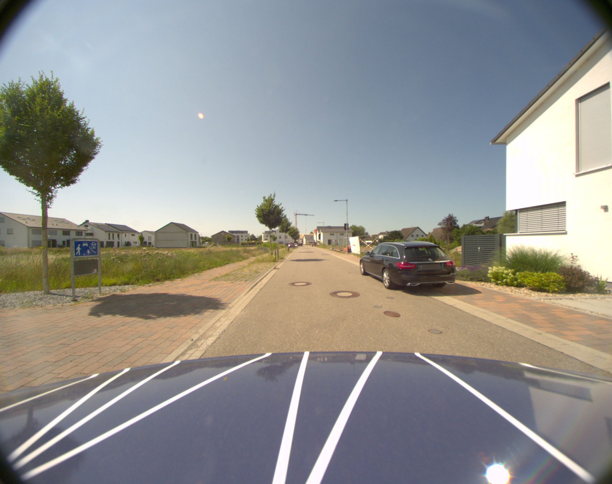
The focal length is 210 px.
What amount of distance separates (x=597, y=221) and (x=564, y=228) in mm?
936

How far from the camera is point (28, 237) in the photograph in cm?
5275

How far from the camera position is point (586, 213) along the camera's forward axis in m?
6.23

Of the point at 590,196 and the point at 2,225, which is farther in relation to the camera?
the point at 2,225

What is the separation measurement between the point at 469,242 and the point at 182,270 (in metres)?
13.9

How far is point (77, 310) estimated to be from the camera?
16.9 feet

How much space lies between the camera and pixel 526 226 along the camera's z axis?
8.06m

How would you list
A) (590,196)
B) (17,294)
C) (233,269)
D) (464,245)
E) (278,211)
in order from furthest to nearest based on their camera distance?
(278,211) > (233,269) > (464,245) > (17,294) > (590,196)

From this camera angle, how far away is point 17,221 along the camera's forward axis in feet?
173

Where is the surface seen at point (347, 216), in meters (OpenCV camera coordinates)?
(4.73, -3.28, 25.48)

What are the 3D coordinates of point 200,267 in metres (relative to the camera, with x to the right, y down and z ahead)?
(-5.75, 1.24, 11.54)

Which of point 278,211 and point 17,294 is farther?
point 278,211

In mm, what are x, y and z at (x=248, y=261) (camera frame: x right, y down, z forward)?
(-4885, 1425, 17812)

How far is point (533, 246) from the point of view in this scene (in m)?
7.68

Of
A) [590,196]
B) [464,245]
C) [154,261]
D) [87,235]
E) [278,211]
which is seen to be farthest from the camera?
[87,235]

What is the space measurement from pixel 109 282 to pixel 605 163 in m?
15.8

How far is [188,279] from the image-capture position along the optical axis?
926 centimetres

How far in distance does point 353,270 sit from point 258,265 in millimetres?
6707

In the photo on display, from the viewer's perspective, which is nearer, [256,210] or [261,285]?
[261,285]

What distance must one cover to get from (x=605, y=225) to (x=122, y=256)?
1713cm

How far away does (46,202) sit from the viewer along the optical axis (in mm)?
5910

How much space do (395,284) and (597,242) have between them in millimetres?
5697

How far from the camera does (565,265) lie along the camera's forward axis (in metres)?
6.68
